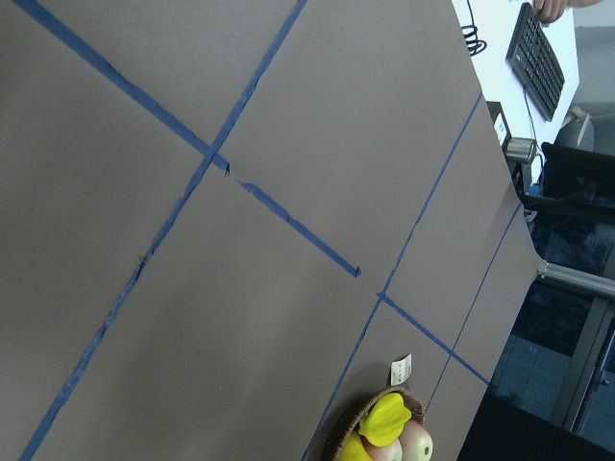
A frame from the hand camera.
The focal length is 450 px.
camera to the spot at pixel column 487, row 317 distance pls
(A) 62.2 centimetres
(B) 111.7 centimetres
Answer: (B) 111.7 centimetres
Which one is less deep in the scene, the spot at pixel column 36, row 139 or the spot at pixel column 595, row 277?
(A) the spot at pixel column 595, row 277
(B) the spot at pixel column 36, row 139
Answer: (B) the spot at pixel column 36, row 139
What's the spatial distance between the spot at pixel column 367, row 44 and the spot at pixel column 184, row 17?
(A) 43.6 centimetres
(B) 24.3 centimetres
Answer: (B) 24.3 centimetres
